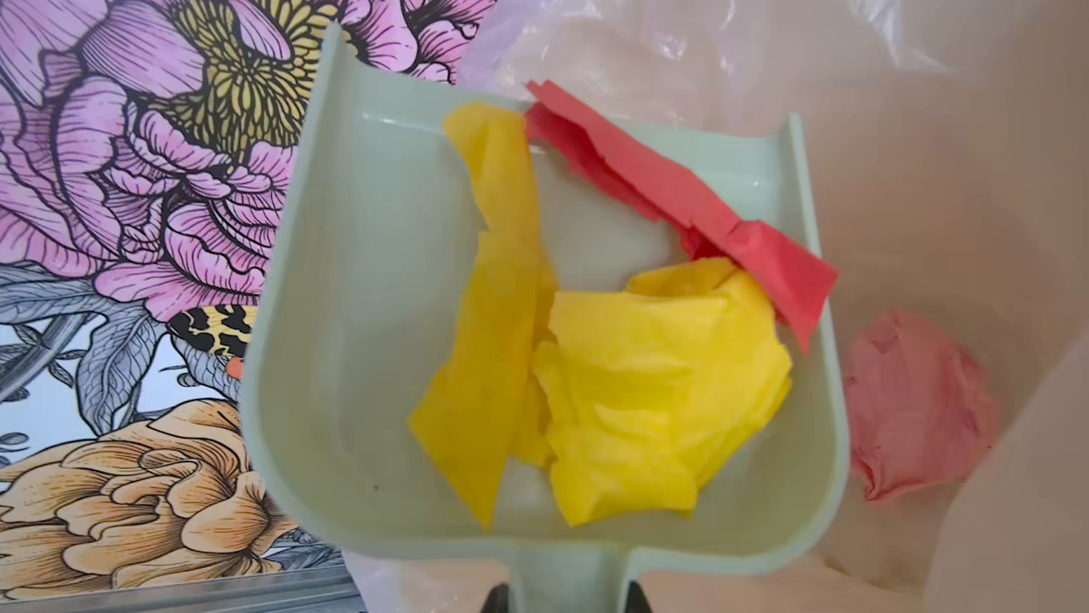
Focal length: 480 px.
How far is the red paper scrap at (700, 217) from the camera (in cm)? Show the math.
Real span ≈ 9.3 cm
Edge pixels: (529, 84), (822, 312)
Span in pixels = √((822 - 529)² + (312 - 84)²) = 371 px
Distance from the camera = focal length × real span / span in pixels = 480 × 9.3 / 371 = 12.0 cm
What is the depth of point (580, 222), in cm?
13.8
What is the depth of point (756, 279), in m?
0.12
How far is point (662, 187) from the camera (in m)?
0.13
